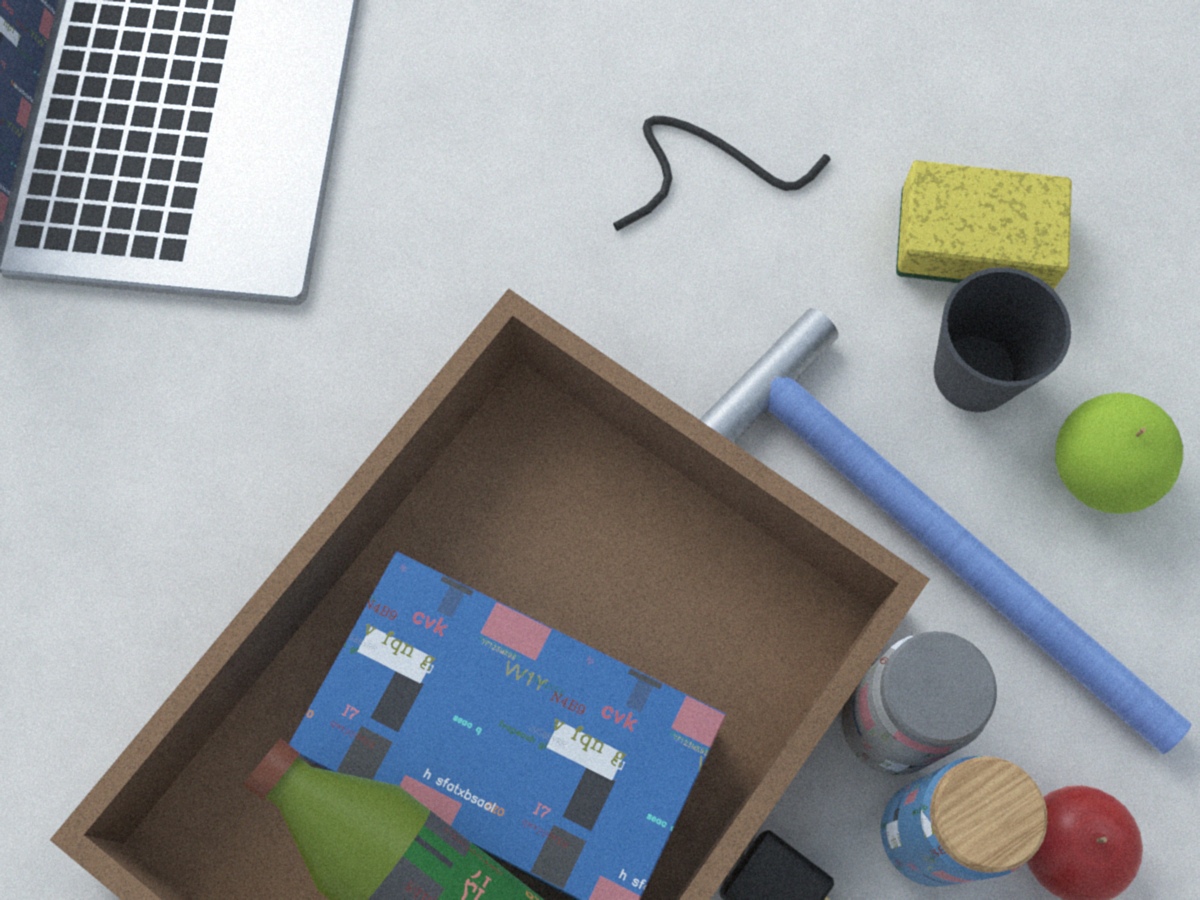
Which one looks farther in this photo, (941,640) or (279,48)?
(279,48)

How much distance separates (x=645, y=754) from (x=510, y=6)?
537mm

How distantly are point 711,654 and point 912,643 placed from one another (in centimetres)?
15.9

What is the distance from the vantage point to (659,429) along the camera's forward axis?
891 mm

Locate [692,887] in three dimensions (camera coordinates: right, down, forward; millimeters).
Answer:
(49, 231, 789)

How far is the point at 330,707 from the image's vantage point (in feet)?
2.703

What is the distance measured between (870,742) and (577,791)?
6.49 inches

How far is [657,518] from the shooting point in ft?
3.043

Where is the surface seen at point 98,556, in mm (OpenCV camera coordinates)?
(-309, 66, 921)

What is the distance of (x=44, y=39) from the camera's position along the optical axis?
1.009 meters

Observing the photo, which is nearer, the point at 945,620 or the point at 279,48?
the point at 945,620

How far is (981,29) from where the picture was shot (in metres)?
1.042

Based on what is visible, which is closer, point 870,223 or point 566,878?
point 566,878

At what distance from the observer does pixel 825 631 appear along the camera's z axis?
90.6 centimetres

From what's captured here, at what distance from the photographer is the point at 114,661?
90.1 centimetres

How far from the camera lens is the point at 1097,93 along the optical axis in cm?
102.7

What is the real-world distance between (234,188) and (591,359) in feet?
0.934
